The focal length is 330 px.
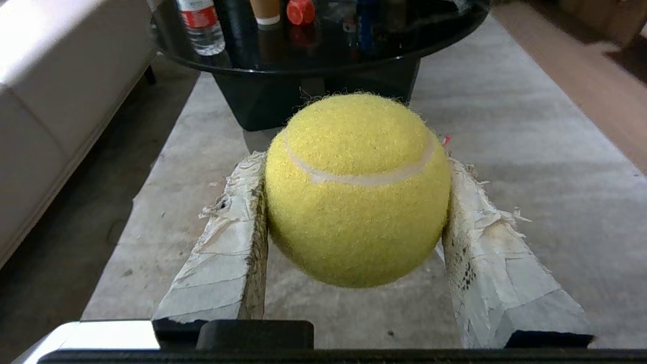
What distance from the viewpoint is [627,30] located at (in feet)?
4.698

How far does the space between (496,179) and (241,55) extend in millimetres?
791

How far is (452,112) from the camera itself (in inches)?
48.32

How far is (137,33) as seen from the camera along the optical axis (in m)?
1.280

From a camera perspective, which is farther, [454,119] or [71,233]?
[454,119]

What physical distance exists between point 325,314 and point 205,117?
93.4cm

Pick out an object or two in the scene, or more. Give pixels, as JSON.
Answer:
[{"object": "fuzzy yellow-green tennis ball", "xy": [357, 188]}]

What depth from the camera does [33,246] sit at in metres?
0.952

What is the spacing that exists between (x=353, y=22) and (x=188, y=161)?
0.725 meters

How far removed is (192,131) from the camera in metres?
1.273

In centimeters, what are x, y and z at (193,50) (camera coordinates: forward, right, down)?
(74.4, -29.3, -29.7)

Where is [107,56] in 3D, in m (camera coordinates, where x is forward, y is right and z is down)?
(1.100, -0.723, -0.418)

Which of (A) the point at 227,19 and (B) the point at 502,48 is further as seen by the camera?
(B) the point at 502,48

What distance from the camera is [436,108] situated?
1.255m

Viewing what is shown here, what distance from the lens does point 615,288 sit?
734 millimetres

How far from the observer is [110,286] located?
2.776 ft

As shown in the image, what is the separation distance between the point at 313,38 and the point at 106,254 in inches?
31.54
